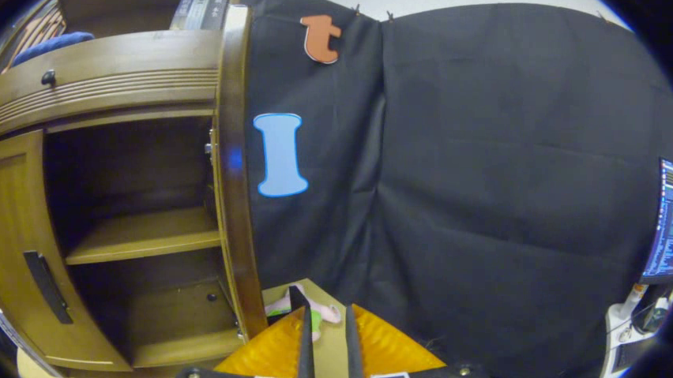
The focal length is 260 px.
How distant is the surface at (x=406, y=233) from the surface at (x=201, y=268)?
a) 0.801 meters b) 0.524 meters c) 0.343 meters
a) 0.801 meters
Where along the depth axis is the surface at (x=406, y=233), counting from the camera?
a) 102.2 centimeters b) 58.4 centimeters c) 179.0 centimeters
a) 102.2 centimeters
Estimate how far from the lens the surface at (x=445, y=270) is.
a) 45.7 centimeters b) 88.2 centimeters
b) 88.2 centimeters
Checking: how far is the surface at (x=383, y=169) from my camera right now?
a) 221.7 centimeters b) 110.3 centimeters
b) 110.3 centimeters
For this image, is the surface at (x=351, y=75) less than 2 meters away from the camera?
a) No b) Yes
b) Yes
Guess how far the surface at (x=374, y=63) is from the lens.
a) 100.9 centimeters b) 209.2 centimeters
a) 100.9 centimeters
